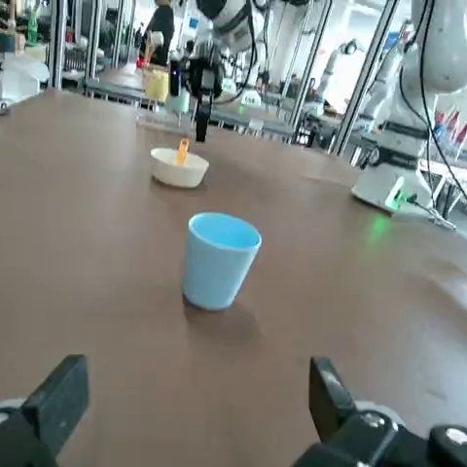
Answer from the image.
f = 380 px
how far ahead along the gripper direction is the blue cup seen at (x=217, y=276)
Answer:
8.5 inches.
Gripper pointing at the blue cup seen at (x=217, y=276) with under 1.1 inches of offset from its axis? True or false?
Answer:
True.
